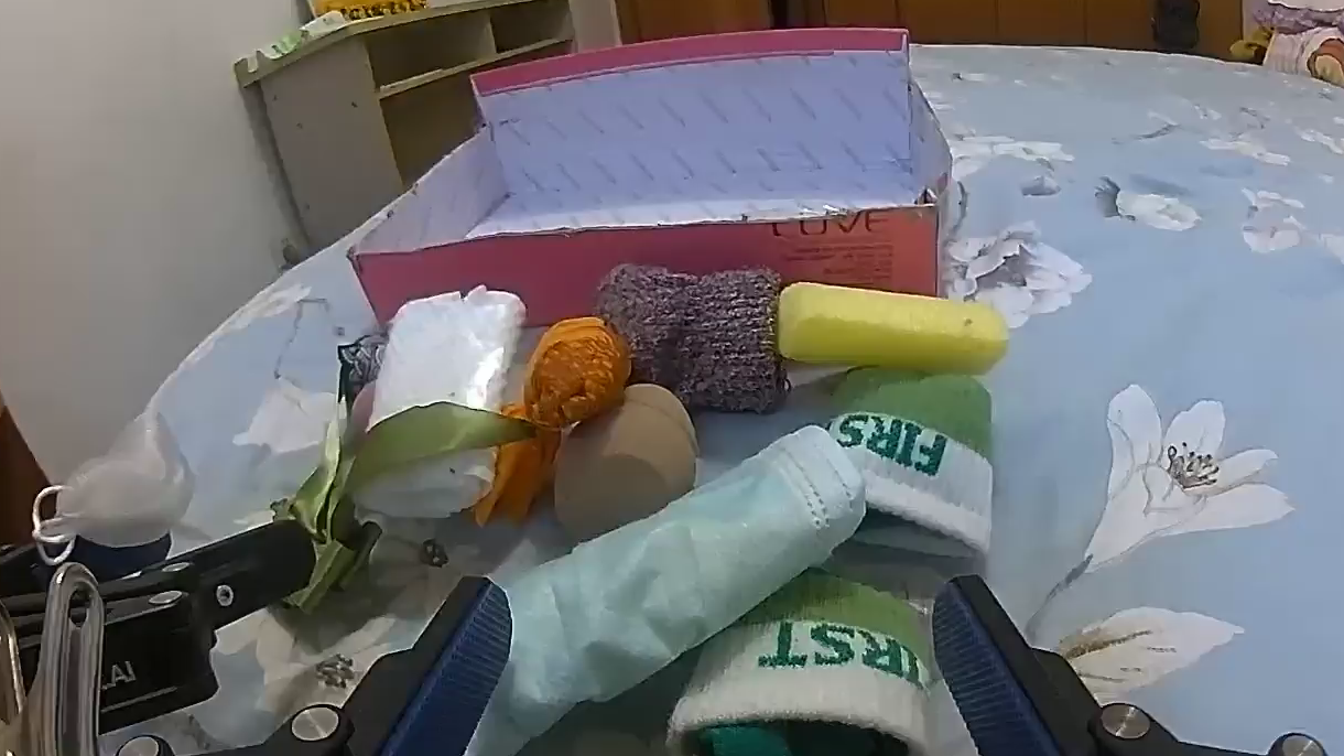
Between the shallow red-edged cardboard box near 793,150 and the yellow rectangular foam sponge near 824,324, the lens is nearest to the yellow rectangular foam sponge.
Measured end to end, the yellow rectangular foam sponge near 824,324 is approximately 7 cm.
